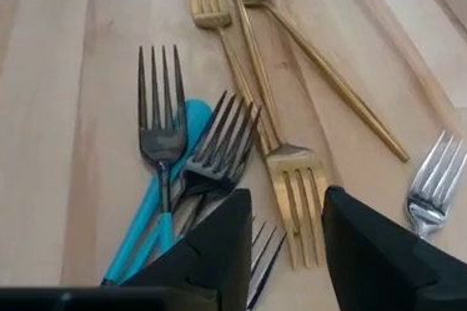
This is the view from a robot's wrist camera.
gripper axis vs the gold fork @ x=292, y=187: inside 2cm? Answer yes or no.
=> no
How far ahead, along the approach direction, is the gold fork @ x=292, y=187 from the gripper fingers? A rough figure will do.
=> 0.08m
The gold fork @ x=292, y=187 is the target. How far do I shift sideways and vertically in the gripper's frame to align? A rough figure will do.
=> 0.01m to the right and 0.04m down
